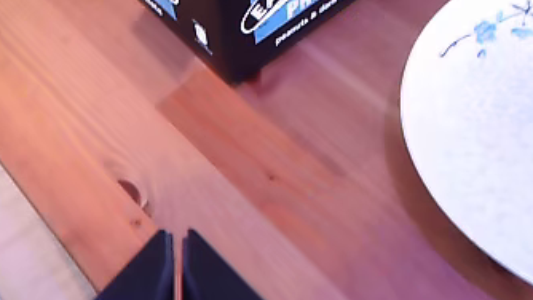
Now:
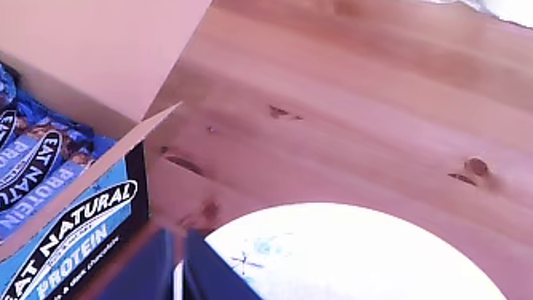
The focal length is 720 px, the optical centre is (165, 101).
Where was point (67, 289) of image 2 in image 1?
[315, 15]
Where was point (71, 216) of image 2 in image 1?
out of view
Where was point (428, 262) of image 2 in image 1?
out of view
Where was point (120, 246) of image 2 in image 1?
out of view
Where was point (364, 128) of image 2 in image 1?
out of view
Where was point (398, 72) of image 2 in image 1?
out of view
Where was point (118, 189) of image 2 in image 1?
out of view
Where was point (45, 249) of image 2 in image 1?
out of view
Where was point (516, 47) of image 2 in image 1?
out of view
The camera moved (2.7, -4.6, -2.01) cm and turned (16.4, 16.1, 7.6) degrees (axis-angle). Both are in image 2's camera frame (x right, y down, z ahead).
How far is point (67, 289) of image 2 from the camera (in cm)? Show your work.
Match in image 1: (315, 15)
Lens distortion: small
Without the rotation = (315, 15) rotated by (-16.4, -16.1, -7.6) degrees = (111, 218)
Disparity in y = 218 − 289 = -71 px
Pixels from centre = 218 − 101 = 117 px
Depth = (focal length × move down − pixels from centre × move ahead) ÷ disparity = (720 × (-4.6) − 117 × (-2.01)) ÷ (-71) = (-3312 − (-235.17)) ÷ (-71) = -3076.83 ÷ (-71) = 43.3 cm
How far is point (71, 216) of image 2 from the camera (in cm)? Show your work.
Match in image 1: out of view, so can't triangulate
Estimated depth ≈ 40.3 cm
